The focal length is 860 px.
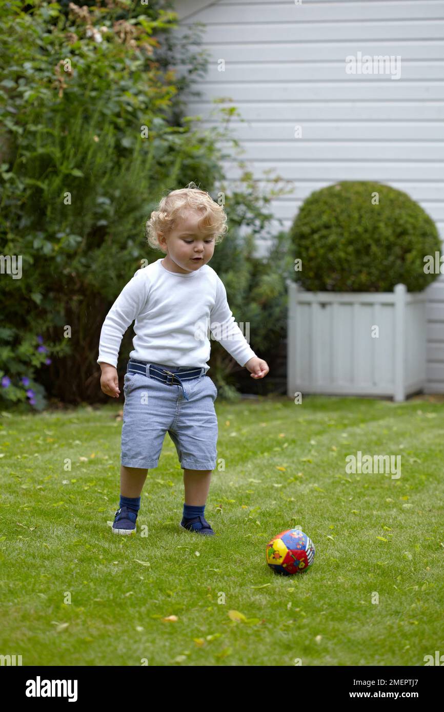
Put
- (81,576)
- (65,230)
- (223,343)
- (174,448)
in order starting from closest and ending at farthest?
1. (81,576)
2. (223,343)
3. (174,448)
4. (65,230)

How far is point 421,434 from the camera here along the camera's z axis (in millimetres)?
5926

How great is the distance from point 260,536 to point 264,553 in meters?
0.22

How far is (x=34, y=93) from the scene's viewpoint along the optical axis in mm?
6160

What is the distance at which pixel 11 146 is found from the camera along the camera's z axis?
648 cm

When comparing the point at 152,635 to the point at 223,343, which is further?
the point at 223,343

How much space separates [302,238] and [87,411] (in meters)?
2.52

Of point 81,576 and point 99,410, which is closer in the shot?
point 81,576

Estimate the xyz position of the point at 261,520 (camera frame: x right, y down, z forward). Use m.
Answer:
(0.17, 0.70, 3.66)

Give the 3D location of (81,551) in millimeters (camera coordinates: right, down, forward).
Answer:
(-514, 714, 3143)

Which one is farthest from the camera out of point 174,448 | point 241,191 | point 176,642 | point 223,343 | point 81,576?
point 241,191

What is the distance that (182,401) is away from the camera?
341 cm

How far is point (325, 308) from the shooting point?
25.7ft

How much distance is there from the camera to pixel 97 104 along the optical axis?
6586 mm

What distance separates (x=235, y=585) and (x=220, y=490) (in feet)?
4.61

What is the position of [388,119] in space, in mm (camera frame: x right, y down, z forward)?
(1659, -2357, 8562)

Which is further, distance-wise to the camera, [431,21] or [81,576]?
[431,21]

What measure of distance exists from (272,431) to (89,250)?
2.11 metres

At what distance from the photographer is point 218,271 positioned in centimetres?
735

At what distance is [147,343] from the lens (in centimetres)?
341

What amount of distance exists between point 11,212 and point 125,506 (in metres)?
3.60

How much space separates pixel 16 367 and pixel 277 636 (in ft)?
14.7

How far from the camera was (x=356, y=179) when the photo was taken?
8.70 meters
